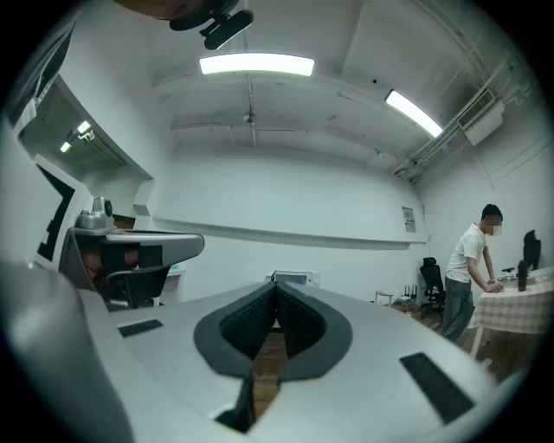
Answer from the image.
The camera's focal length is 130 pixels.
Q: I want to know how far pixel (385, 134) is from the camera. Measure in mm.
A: It's 1717 mm away.
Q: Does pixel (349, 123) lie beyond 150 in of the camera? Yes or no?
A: No.
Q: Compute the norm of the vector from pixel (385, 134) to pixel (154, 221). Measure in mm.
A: ~4351 mm
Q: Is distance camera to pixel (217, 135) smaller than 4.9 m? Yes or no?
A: Yes.
